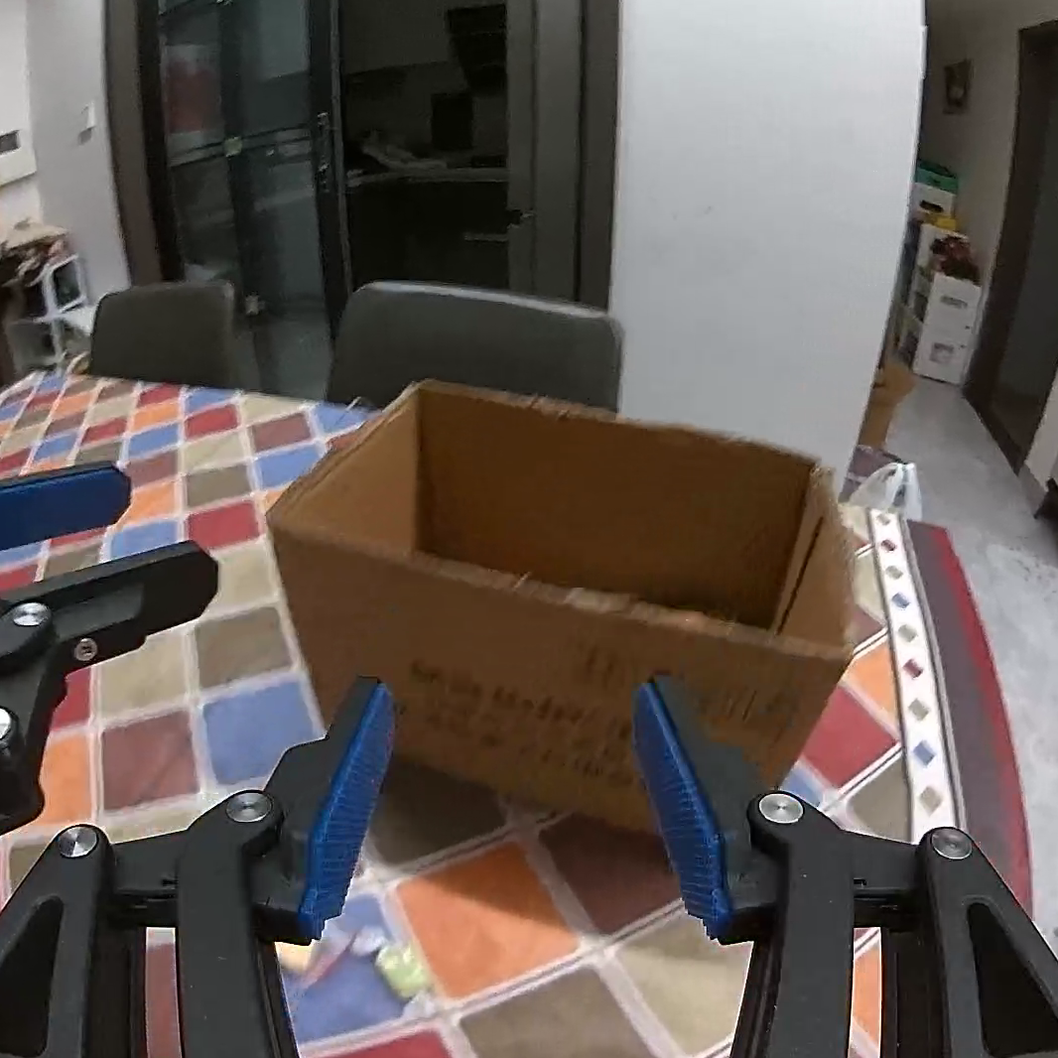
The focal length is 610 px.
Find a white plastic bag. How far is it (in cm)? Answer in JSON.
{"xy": [892, 488], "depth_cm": 124.2}
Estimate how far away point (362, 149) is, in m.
2.962
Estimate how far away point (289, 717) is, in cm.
33.3
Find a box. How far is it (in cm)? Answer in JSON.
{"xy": [512, 560], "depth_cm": 38.8}
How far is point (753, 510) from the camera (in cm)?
31.0
